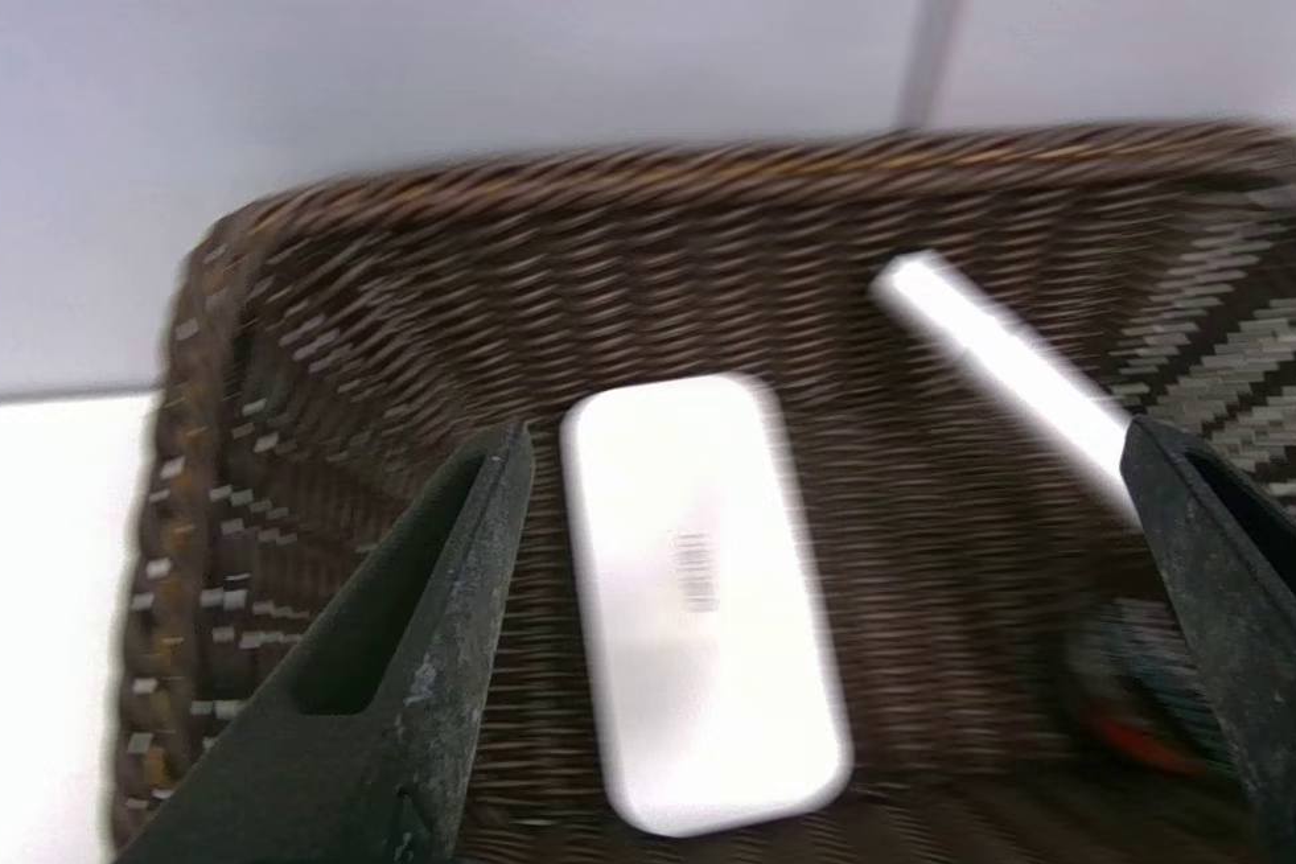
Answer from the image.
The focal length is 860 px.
[request] If the camera swivels sideways, in which direction, left or right, is the basket at (412, 305) lost before it is ever centred?
a: left b: right
[reply] b: right
[request] To centre the basket at (412, 305) in the photo, should the camera be panned right or left?
a: right b: left
[reply] b: left
